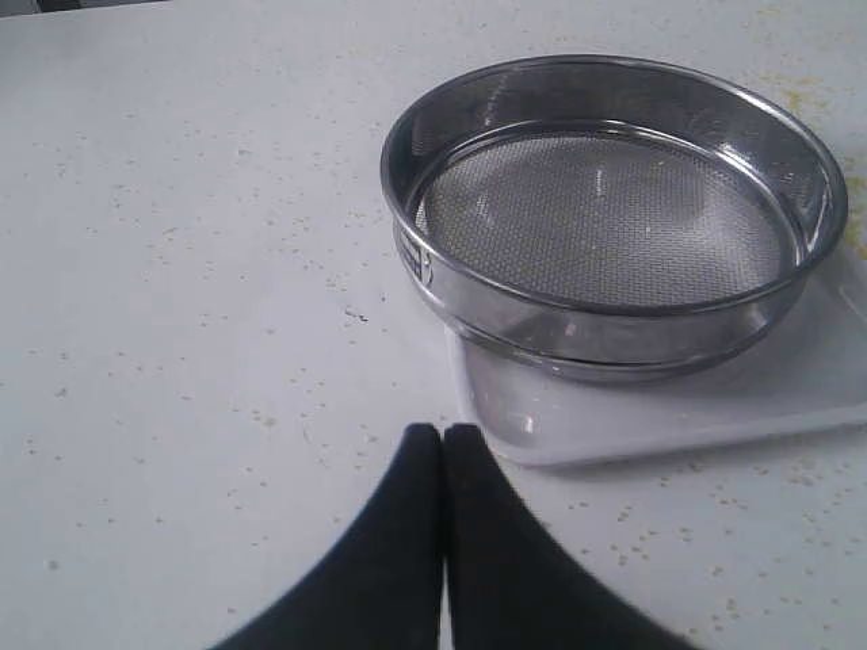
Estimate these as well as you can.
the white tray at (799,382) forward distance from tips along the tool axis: 15.2 centimeters
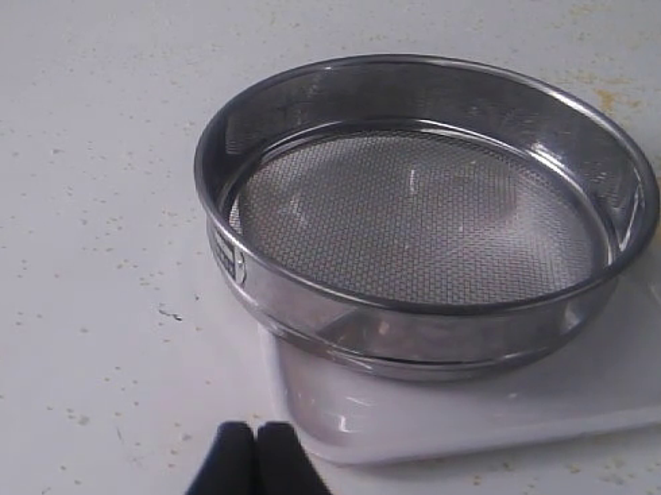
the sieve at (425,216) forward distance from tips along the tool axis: 24.1 centimeters
